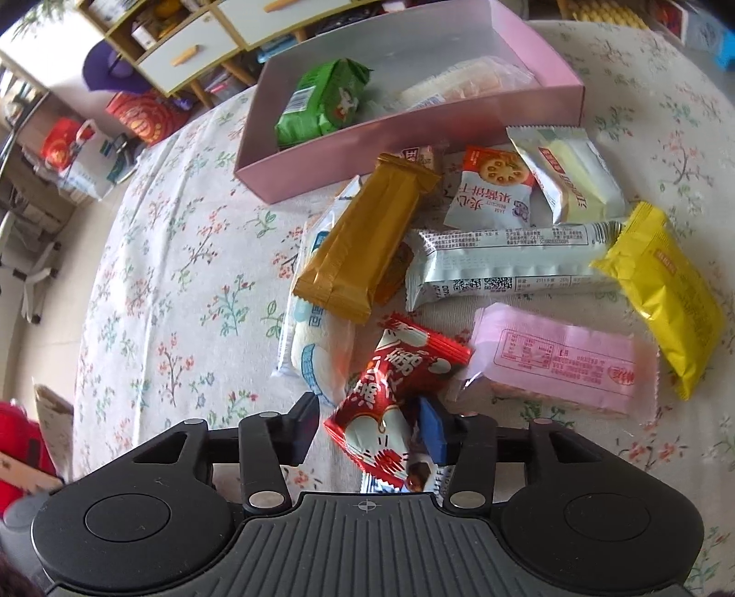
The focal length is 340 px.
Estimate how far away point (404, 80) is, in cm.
26.4
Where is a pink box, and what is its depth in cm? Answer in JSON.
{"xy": [407, 46], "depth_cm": 28.2}
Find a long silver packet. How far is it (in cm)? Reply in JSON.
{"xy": [514, 260], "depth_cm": 15.3}
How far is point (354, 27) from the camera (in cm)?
26.2
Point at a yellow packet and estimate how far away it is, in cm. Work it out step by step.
Position in the image: (340, 278)
Edge pixels: (338, 220), (396, 250)
Span in the image = √((396 − 338)² + (250 − 220)²) = 65 px
Actual span ≈ 3.5 cm
Distance from the camera = focal length × actual span ÷ span in the image = 340 × 3.5 ÷ 65 = 18.3 cm
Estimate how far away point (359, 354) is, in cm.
19.3
